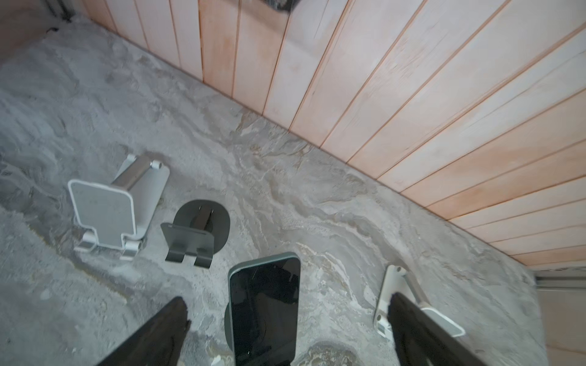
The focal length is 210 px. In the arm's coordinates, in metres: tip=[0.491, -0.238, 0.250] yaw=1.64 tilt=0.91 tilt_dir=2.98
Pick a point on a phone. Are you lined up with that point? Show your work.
Phone: pixel (263, 280)
Where the gripper would land if it went straight down: (250, 296)
Offset right in the picture ~ 0.011 m
Offset up in the picture ~ 0.012 m
Picture right, in the arm's axes = (cos(yaw), sin(yaw)) = (cos(1.64), sin(1.64)) = (-0.069, 0.998)
Picture up, in the arm's axes = (-sin(yaw), cos(yaw)) = (-0.998, -0.069)
Move = offset right * picture right + offset up * picture up = 0.011 * (-0.069, 0.998) + 0.012 * (-0.998, -0.069) = (-0.013, 0.010) m
Target = tip + move = (0.491, -0.238) + (-0.013, 0.010) = (0.478, -0.228) m
Length of the move = sqrt((-0.013)**2 + 0.010**2) = 0.016 m
Lined up (within 0.02 m)? 0.016 < 0.02, so yes
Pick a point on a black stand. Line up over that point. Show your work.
Black stand: pixel (196, 235)
Where the gripper would land if it went straight down: (250, 296)
Offset right in the picture ~ -0.060 m
Offset up in the picture ~ 0.057 m
Picture right, in the arm's axes = (cos(yaw), sin(yaw)) = (cos(1.64), sin(1.64)) = (-0.069, 0.998)
Picture up, in the arm's axes = (-sin(yaw), cos(yaw)) = (-0.998, -0.069)
Move = offset right * picture right + offset up * picture up = -0.060 * (-0.069, 0.998) + 0.057 * (-0.998, -0.069) = (-0.053, -0.064) m
Target = tip + move = (0.491, -0.238) + (-0.053, -0.064) = (0.438, -0.302) m
Length of the move = sqrt((-0.053)**2 + (-0.064)**2) = 0.083 m
Lined up before the move (within 0.02 m)? 0.083 >= 0.02, so no
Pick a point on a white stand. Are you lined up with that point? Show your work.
White stand: pixel (114, 209)
Where the gripper would land if it went straight down: (250, 296)
Offset right in the picture ~ -0.156 m
Offset up in the picture ~ 0.086 m
Picture right, in the arm's axes = (cos(yaw), sin(yaw)) = (cos(1.64), sin(1.64)) = (-0.069, 0.998)
Picture up, in the arm's axes = (-sin(yaw), cos(yaw)) = (-0.998, -0.069)
Move = offset right * picture right + offset up * picture up = -0.156 * (-0.069, 0.998) + 0.086 * (-0.998, -0.069) = (-0.075, -0.162) m
Target = tip + move = (0.491, -0.238) + (-0.075, -0.162) = (0.416, -0.400) m
Length of the move = sqrt((-0.075)**2 + (-0.162)**2) = 0.179 m
Lined up (within 0.02 m)? 0.179 >= 0.02, so no
